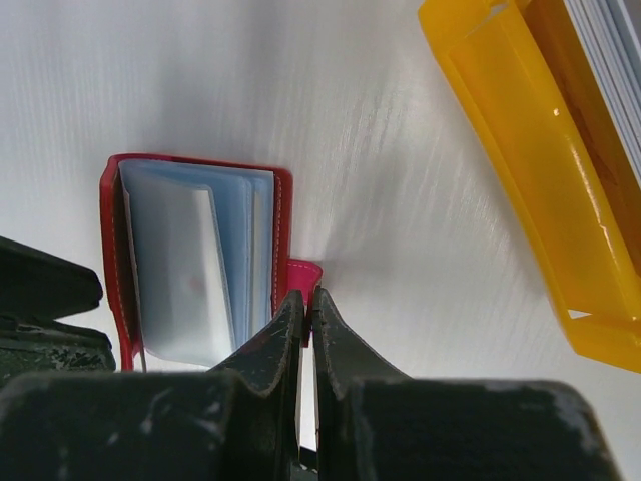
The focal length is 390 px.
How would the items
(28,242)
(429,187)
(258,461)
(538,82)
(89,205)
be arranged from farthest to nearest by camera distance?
(28,242), (89,205), (429,187), (538,82), (258,461)

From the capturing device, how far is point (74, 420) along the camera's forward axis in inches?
1.22

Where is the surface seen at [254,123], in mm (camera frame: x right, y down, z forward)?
(-28, -51, 166)

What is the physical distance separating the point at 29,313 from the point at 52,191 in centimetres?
10.7

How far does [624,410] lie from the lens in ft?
0.52

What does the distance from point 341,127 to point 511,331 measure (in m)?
0.11

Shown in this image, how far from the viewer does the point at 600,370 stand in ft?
0.51

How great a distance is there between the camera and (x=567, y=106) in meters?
0.10

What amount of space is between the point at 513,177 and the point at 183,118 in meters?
0.14

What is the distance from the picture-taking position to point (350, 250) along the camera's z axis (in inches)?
6.74

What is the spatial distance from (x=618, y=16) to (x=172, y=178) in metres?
0.15

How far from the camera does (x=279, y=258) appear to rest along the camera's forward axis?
0.583ft

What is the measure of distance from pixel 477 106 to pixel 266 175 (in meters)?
0.09

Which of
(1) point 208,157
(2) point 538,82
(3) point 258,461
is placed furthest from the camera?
(1) point 208,157

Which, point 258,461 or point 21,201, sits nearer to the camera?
point 258,461

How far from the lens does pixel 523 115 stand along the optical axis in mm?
104

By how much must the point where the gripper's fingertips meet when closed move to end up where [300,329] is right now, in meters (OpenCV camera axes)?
(-0.002, 0.003, -0.043)

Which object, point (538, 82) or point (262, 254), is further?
point (262, 254)

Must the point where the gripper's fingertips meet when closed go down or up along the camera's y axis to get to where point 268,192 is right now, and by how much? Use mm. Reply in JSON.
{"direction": "up", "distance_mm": 42}

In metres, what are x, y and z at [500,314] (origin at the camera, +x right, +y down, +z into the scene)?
(0.074, 0.029, 0.160)

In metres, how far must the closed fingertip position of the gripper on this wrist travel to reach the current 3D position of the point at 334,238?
0.03

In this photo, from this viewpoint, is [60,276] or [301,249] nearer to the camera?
[60,276]

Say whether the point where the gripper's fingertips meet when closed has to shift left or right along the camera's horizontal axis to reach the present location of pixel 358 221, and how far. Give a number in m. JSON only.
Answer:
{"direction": "right", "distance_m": 0.020}

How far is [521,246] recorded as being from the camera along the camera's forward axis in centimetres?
15.0

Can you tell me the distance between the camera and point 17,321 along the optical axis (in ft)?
0.33

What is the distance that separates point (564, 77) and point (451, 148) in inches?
2.10

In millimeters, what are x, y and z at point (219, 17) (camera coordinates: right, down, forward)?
(-41, -91, 157)
